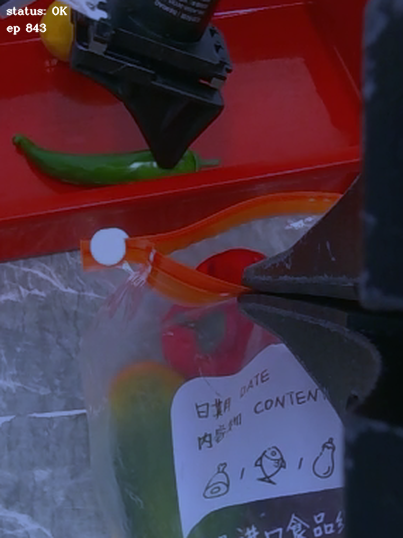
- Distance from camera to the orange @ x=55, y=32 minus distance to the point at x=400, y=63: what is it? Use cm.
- 45.6 cm
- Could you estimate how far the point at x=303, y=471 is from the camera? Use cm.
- 18.0 cm
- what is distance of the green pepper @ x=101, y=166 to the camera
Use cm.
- 42.9 cm
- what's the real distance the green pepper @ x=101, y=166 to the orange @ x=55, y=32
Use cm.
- 15.4 cm
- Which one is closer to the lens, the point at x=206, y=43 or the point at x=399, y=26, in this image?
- The point at x=399, y=26
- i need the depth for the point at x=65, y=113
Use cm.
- 49.1 cm
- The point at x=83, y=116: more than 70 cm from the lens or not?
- No
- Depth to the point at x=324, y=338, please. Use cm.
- 8.9 cm
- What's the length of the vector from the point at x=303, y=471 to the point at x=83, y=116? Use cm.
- 39.5 cm
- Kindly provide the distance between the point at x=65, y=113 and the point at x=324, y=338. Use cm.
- 45.3 cm
